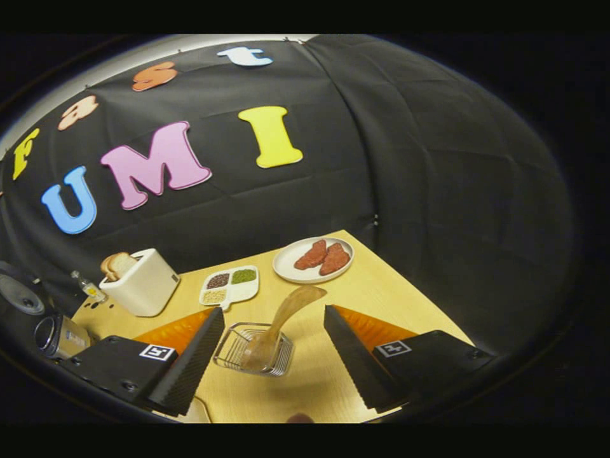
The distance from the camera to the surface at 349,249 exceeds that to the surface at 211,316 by 33.7 cm.
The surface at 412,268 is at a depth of 72.2 cm.
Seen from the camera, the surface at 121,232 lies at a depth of 46.2 cm.
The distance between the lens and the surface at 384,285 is 33.5 cm.
